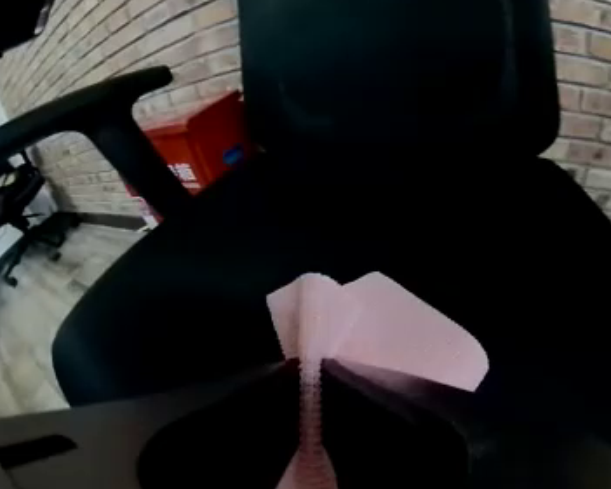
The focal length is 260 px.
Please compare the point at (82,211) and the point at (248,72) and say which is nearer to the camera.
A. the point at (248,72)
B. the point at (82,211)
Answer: A
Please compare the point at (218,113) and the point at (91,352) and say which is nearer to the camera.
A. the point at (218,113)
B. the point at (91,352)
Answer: B
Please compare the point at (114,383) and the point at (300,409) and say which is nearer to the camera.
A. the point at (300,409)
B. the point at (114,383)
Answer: A
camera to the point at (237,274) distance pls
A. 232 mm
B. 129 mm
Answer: A
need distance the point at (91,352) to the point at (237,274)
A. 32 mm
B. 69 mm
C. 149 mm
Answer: C
